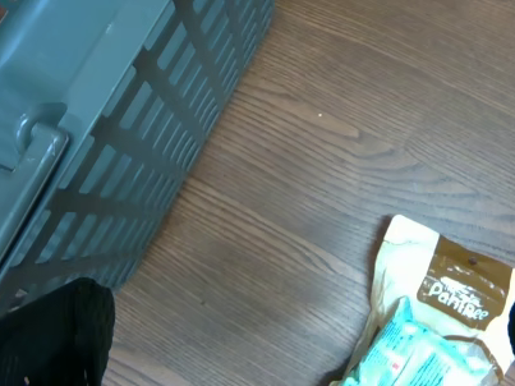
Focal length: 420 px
For someone facing the lens head-on, which arm, left or right, could reach the grey slatted basket @ x=82, y=30 without crossing their body?
Right.

As a diptych made by cutting this image in two, which panel shows the part of the grey slatted basket @ x=82, y=30, left or right?
Left.

